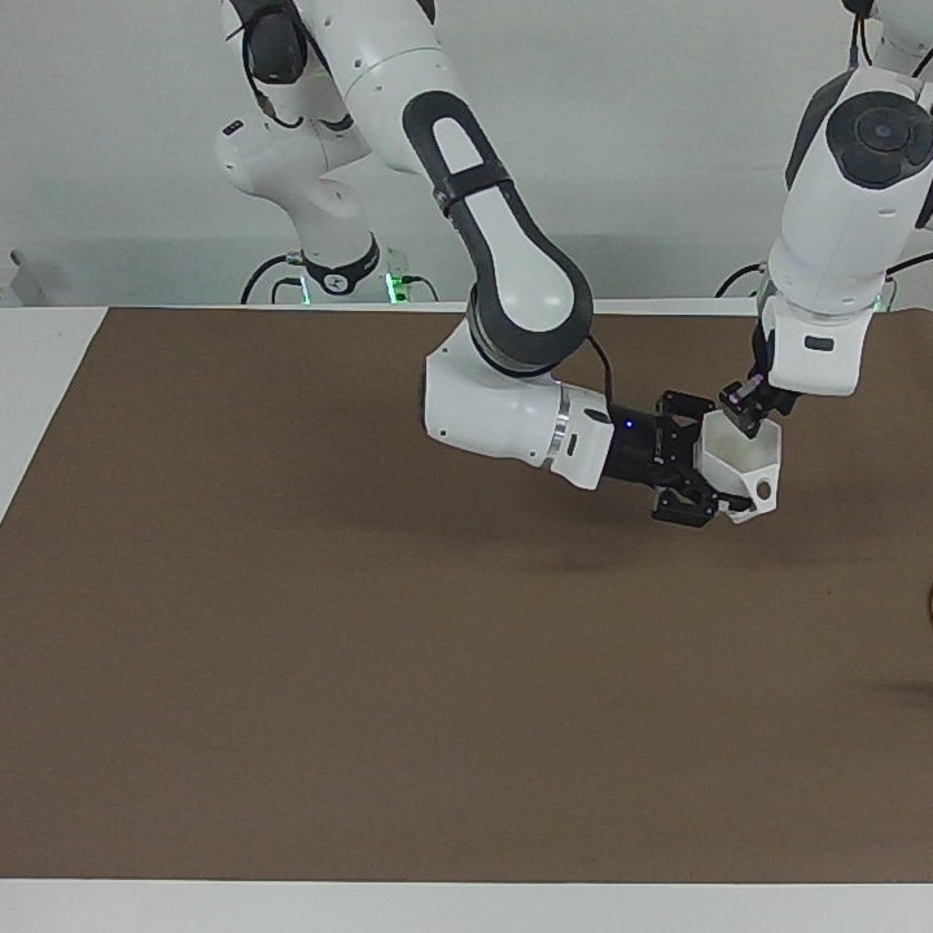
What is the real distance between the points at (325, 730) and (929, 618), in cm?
70.2
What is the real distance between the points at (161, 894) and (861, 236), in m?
0.851
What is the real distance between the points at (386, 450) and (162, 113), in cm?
103.6
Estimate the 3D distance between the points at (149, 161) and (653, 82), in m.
1.070
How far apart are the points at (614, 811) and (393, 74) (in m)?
0.741
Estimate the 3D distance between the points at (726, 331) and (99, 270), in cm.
156.8
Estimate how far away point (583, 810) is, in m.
0.821
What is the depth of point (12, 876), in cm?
77.5
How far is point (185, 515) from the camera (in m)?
1.017
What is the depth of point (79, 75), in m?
1.537
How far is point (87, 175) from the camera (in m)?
1.698
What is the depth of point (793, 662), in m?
0.920
